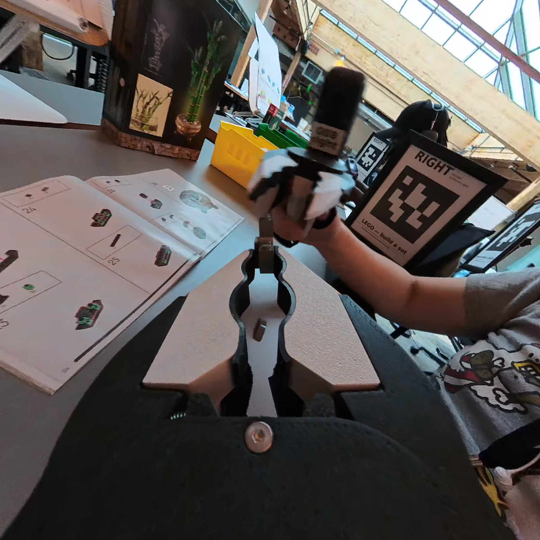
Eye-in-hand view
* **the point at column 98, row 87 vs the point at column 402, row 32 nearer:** point at column 98, row 87
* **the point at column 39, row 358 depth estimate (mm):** 149
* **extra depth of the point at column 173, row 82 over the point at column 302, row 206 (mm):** 131
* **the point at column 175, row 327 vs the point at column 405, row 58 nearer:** point at column 175, row 327
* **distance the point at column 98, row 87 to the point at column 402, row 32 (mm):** 5599
